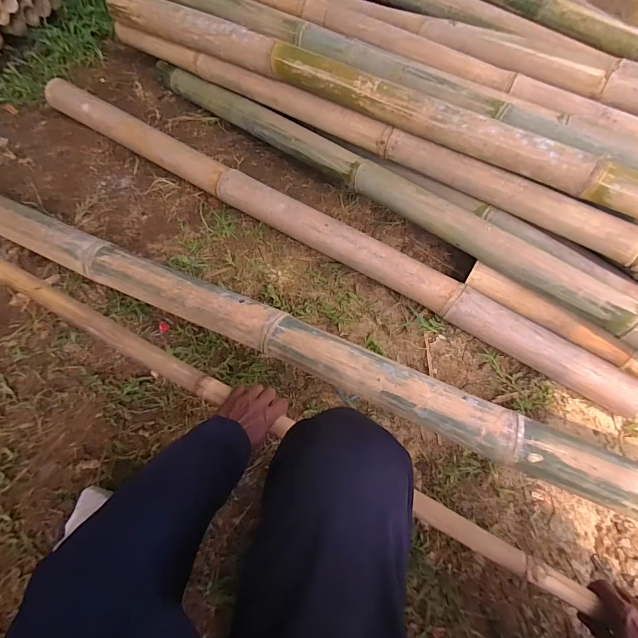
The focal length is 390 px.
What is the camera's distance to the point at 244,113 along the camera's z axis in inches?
39.35

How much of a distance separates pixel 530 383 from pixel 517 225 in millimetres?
333

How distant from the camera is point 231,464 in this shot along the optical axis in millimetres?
529

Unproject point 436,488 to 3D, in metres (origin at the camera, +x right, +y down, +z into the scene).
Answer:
(0.215, 0.305, 0.701)

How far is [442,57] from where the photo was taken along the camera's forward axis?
0.92 meters

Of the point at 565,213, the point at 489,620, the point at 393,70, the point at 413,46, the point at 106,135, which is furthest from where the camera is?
the point at 106,135

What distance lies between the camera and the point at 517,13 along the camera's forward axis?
108.8 cm

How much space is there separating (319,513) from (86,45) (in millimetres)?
1516

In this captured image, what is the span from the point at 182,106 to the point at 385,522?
1.21 metres

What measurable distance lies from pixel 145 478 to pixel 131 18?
1.15 meters

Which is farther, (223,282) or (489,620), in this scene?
(223,282)

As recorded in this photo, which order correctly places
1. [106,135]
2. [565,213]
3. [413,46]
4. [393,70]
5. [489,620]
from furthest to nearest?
[106,135], [413,46], [393,70], [565,213], [489,620]

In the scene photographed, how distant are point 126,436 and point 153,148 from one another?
0.67m

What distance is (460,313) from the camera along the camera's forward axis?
777mm

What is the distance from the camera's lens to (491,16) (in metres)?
1.10

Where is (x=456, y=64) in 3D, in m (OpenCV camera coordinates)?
(0.343, -0.627, 0.915)

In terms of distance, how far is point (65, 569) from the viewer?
297 mm

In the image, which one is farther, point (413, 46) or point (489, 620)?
point (413, 46)

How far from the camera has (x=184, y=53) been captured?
101.3 cm

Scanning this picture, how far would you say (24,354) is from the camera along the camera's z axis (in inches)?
33.78

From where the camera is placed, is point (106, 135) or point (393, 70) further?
point (106, 135)

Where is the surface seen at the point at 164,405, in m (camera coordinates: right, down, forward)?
(-0.301, 0.169, 0.813)

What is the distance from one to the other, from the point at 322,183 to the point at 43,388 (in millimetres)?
779
